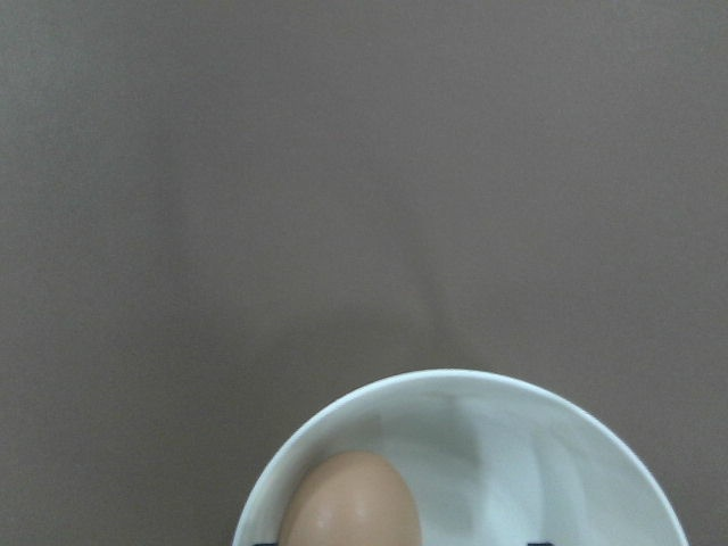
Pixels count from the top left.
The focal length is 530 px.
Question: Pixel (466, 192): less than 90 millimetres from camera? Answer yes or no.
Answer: No.

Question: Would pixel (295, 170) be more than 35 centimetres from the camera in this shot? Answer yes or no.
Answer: No.

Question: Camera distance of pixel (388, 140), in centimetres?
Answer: 19.7 centimetres.

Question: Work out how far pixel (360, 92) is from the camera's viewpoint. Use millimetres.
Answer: Roughly 201 millimetres.

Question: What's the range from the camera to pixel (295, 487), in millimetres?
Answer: Maybe 158 millimetres.

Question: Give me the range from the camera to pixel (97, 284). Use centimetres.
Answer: The depth is 20.3 centimetres.

